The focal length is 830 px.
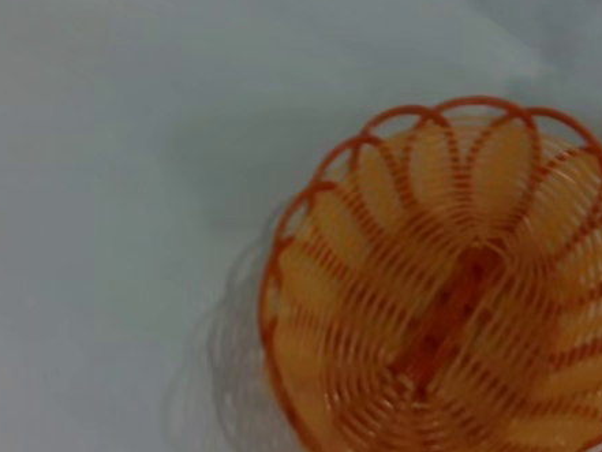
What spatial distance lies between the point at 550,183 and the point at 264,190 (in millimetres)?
130

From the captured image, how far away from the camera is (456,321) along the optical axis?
0.348 m

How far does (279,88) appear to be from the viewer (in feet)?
1.359

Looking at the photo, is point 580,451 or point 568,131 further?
point 568,131

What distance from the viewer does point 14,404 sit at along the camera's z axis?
12.66 inches

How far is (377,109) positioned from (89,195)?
0.474 ft

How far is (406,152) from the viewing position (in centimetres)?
38.1

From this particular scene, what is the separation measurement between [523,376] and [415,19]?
20.0cm

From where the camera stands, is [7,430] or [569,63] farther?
[569,63]

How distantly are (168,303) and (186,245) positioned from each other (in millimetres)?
30

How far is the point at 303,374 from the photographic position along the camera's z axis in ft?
1.077

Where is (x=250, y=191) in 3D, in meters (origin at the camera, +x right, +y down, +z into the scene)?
(-0.023, -0.016, 0.383)

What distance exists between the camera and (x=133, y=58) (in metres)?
0.415

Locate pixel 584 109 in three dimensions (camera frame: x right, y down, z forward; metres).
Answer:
(0.140, -0.057, 0.425)

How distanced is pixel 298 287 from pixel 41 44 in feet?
0.611

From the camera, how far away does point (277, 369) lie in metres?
0.326

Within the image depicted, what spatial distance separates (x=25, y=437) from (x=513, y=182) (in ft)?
0.777

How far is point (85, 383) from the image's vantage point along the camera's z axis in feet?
1.080

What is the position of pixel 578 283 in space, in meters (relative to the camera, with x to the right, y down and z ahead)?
(0.118, 0.025, 0.362)

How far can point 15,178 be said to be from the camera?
0.375m

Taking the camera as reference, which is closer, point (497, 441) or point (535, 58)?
point (497, 441)
